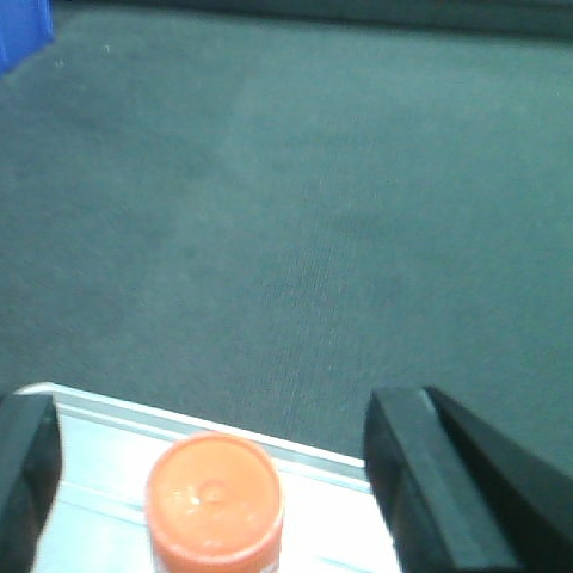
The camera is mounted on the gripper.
(1) Find the distance between the silver tray and the camera. I need it in inches.
Solution: Maybe 11.5 inches.
(2) Q: lateral offset of the silver tray from the end effector's fingertips. I need it in inches.
Solution: Something like 1.7 inches left.
(3) State the up/down offset of the silver tray from the gripper's pointing line in the gripper's own frame. I need it in inches.
Solution: Estimate: 4.4 inches down.
